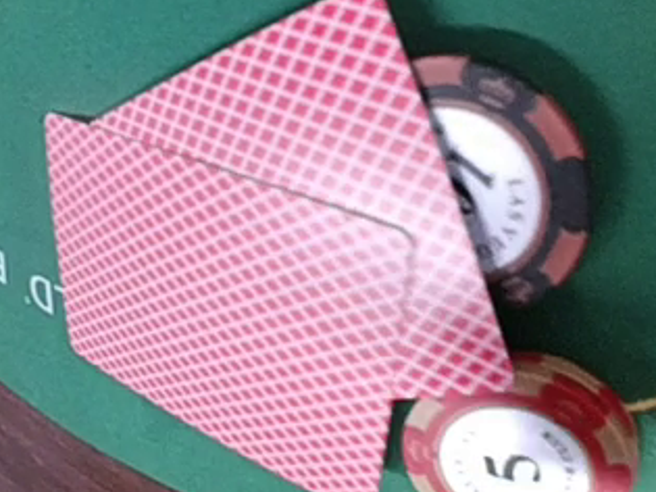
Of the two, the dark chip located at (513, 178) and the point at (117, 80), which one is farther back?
the point at (117, 80)
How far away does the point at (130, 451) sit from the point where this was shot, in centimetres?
approximately 18.1 centimetres
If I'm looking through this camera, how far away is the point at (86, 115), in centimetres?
approximately 13.7 centimetres
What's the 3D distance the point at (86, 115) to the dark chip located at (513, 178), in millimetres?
approximately 88 millimetres
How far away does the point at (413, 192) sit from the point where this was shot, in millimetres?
approximately 100 millimetres
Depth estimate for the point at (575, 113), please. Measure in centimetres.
approximately 9.2 centimetres
